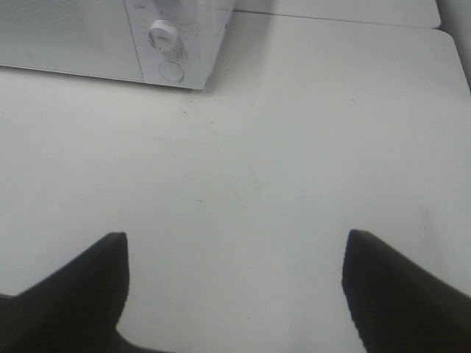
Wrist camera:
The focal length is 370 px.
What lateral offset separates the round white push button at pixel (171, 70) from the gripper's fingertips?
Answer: Roughly 0.083 m to the left.
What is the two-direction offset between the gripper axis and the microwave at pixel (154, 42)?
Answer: 0.095 m to the left and 0.047 m up in the gripper's frame.
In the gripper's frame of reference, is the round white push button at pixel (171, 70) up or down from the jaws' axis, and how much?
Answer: A correction of 0.007 m up.
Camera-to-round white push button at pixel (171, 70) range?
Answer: Approximately 0.528 m.
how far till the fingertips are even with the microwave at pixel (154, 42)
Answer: Estimated 0.398 m.
